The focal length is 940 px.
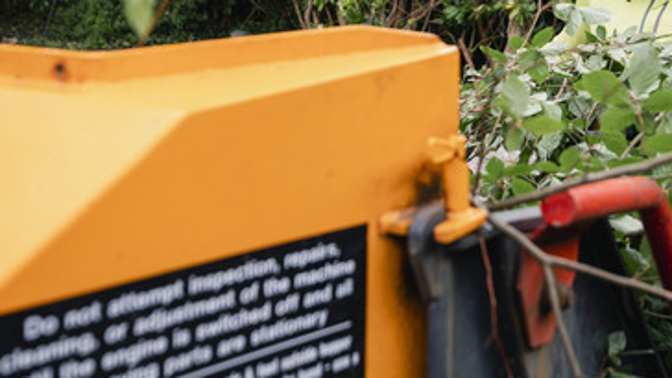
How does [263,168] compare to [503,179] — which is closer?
[263,168]

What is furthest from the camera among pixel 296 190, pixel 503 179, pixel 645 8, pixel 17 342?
pixel 645 8

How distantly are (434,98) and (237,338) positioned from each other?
1.46 feet

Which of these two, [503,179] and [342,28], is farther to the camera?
[503,179]

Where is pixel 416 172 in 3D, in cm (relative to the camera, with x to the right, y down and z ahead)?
(12, -2, 135)

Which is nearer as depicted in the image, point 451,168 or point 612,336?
point 451,168

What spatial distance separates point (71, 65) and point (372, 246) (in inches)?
18.2

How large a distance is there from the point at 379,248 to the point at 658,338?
1019 mm

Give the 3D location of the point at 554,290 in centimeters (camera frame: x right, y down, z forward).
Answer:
(33, 15, 140)

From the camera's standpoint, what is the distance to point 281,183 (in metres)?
1.19

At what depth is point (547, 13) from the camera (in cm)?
867

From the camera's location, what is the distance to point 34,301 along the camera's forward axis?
1.02 m

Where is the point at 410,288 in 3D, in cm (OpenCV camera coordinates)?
(11, 14, 138)

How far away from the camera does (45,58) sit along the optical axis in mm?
1252

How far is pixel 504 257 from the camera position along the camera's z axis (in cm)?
143

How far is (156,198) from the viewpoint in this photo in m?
1.07

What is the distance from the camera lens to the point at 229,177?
1.13m

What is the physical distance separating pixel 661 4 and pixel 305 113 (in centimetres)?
332

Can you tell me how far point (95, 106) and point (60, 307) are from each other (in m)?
0.25

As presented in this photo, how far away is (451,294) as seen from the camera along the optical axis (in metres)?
1.39

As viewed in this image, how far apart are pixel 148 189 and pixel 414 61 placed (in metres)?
0.45

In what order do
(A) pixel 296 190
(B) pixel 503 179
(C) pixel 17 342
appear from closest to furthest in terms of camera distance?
(C) pixel 17 342 → (A) pixel 296 190 → (B) pixel 503 179

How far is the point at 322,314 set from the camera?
128 cm
